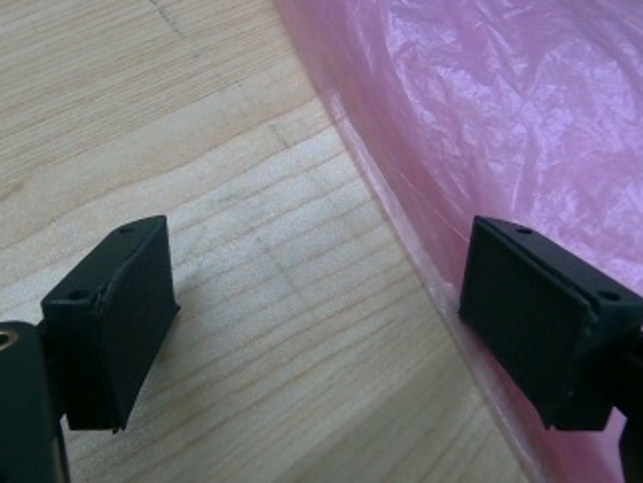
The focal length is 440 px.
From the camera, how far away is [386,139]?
0.128 metres

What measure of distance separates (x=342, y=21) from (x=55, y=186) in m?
0.105

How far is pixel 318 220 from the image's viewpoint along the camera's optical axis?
0.114 meters

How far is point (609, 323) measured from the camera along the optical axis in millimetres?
64

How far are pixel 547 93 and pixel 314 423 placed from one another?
120 millimetres

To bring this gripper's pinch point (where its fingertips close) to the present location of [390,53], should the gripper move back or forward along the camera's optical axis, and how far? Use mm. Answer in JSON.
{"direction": "forward", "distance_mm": 30}

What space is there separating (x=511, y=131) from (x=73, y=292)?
0.122 meters

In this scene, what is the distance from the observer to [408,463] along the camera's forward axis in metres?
0.092

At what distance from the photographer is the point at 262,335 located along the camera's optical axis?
3.88 inches

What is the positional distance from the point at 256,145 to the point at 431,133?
0.168 ft

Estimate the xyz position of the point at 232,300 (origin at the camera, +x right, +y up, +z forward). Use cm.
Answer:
(-2.1, -1.4, 10.1)

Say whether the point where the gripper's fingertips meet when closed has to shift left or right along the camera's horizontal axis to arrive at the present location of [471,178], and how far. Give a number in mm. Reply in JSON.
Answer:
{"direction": "right", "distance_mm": 41}

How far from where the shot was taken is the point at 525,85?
0.460ft

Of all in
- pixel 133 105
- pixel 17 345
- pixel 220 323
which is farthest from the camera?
pixel 133 105

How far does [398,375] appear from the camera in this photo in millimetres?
99

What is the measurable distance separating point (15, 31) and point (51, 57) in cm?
2.0

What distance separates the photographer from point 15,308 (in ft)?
0.311

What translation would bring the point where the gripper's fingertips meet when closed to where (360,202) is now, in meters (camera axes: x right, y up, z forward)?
(0.010, 0.017, 0.005)

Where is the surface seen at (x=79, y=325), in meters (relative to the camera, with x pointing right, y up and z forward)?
(-0.034, -0.012, 0.059)

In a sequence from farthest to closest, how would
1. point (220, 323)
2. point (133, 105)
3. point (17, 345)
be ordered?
point (133, 105), point (220, 323), point (17, 345)

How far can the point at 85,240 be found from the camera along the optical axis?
10.5 centimetres

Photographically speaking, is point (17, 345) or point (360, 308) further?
point (360, 308)

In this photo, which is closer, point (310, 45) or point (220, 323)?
point (220, 323)

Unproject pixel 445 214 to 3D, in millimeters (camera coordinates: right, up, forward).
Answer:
(33, 7, 120)

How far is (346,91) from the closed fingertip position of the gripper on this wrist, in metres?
0.058

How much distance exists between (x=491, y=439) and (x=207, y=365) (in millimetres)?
63
